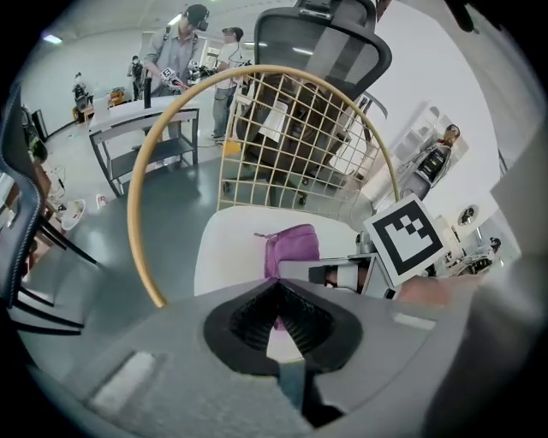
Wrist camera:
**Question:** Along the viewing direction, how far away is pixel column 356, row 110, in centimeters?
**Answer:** 23 centimeters

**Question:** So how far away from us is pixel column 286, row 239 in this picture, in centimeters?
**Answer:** 20 centimeters

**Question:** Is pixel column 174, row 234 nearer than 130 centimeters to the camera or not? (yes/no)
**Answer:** Yes

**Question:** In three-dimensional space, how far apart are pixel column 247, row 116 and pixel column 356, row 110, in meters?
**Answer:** 0.51 meters

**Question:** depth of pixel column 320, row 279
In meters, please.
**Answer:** 0.13 meters

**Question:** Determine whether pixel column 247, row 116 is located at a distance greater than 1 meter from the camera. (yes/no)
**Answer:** No

